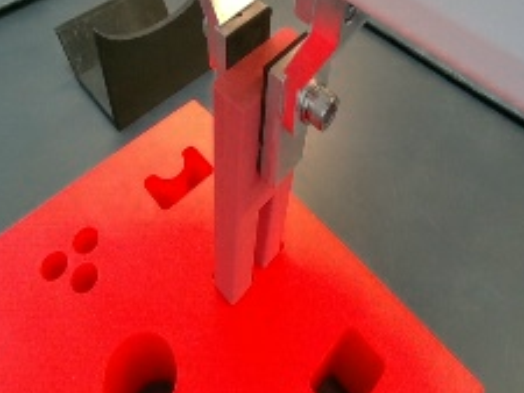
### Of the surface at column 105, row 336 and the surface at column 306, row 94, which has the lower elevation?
The surface at column 105, row 336.

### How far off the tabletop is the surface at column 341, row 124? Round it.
0 cm.

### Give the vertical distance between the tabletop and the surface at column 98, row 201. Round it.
5 cm.

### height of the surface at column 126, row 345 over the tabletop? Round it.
5 cm.

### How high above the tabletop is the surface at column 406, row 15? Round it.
19 cm.

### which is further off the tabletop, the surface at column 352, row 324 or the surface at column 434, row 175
The surface at column 352, row 324.

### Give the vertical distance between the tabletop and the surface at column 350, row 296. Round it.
5 cm.

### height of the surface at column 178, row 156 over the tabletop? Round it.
5 cm.

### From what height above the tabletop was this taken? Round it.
22 cm.

